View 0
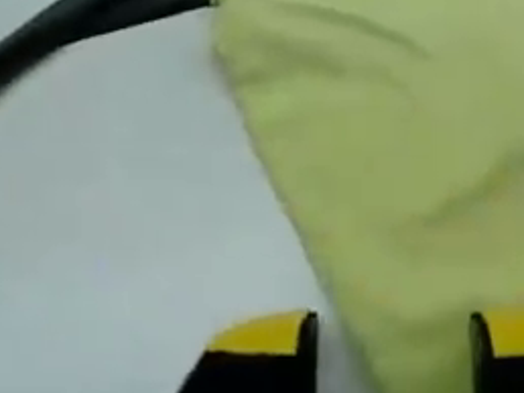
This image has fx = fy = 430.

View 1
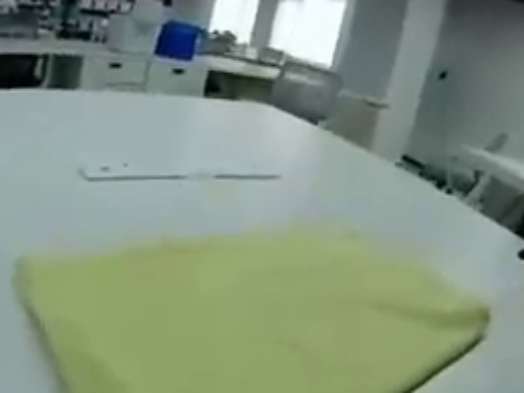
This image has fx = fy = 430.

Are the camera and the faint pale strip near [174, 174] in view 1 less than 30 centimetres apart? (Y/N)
N
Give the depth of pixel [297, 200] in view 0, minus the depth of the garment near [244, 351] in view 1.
-10.9 centimetres
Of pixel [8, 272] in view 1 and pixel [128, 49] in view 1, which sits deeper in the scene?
pixel [128, 49] in view 1
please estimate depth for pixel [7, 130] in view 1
~59.9 centimetres
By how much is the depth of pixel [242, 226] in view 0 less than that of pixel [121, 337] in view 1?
8.6 centimetres
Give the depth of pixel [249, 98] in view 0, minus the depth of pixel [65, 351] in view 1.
-2.9 centimetres
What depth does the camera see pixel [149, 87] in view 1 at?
~250.0 centimetres
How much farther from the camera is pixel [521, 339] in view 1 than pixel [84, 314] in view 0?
23.2 centimetres
